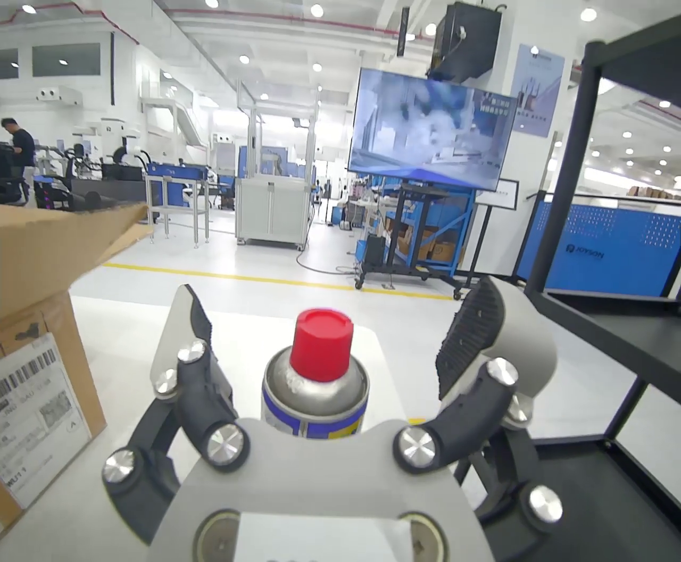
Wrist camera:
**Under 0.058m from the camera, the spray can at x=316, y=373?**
No

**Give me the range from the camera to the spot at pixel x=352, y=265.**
3.03m

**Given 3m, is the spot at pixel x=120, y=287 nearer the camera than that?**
Yes

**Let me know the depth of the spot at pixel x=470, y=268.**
3.01m

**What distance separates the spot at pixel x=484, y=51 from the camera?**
2.43m

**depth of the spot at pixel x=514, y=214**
2.85m

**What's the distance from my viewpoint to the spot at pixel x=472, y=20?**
2.32m

